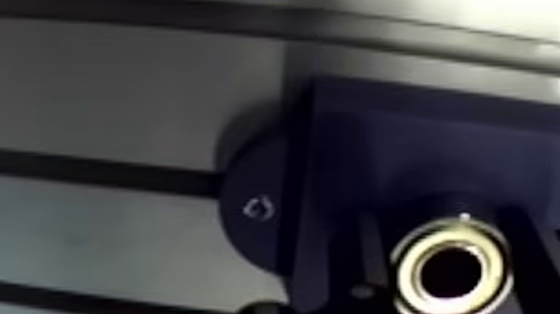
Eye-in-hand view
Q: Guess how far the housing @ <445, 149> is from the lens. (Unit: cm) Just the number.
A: 17.0
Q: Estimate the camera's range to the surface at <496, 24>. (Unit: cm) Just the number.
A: 18.0
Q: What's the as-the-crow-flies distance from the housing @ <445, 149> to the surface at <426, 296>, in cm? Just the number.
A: 3.9
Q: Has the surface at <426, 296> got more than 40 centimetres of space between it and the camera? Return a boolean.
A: False
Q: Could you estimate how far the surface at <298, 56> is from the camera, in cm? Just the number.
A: 18.8
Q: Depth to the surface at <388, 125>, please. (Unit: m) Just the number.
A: 0.168
